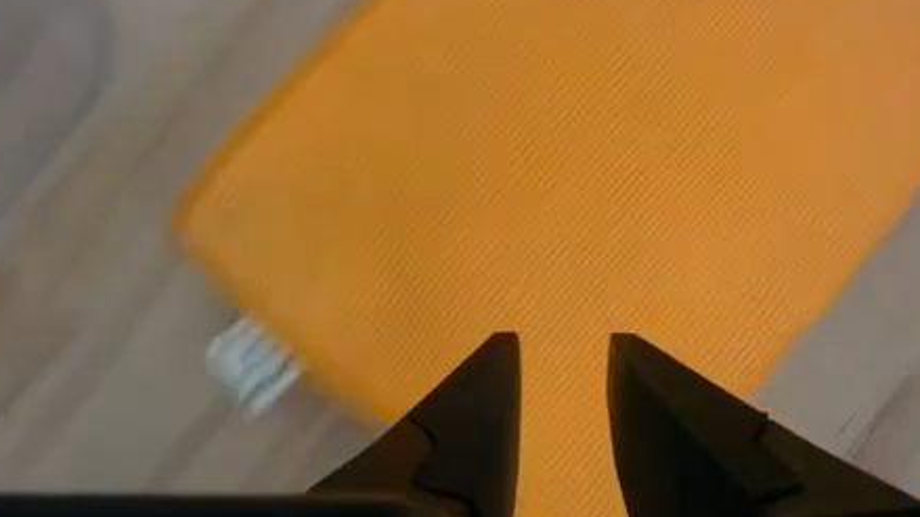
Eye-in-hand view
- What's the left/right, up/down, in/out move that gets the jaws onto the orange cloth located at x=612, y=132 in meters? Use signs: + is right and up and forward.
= 0.018, 0.023, 0.094
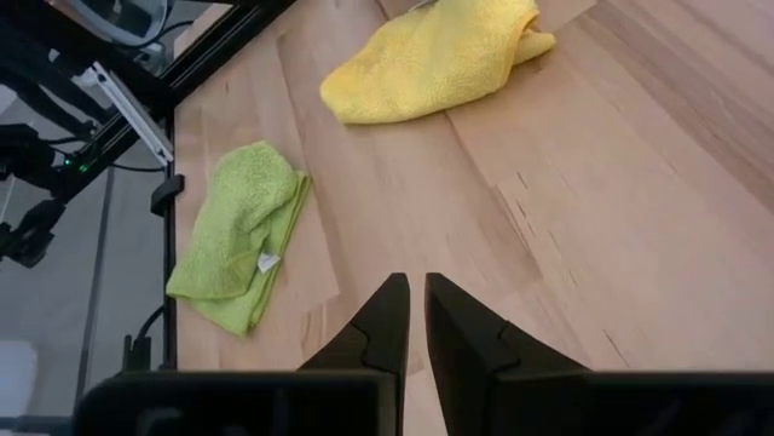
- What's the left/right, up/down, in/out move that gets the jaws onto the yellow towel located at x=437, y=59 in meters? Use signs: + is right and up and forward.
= 0.033, 0.066, 0.243
